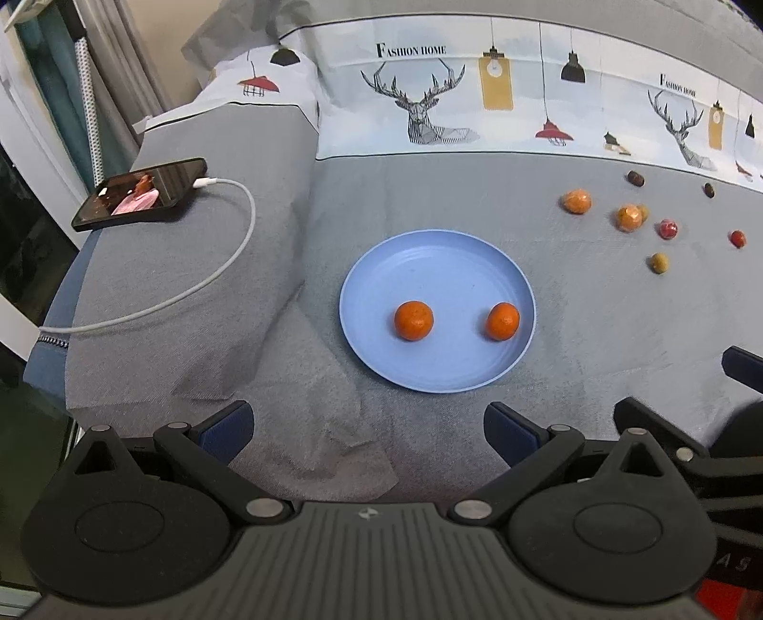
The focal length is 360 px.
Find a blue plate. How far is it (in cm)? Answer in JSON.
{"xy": [454, 272], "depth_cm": 38.6}
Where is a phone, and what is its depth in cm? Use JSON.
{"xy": [149, 194], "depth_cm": 26.9}
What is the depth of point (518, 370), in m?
0.321
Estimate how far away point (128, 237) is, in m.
0.256
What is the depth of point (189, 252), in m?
0.257
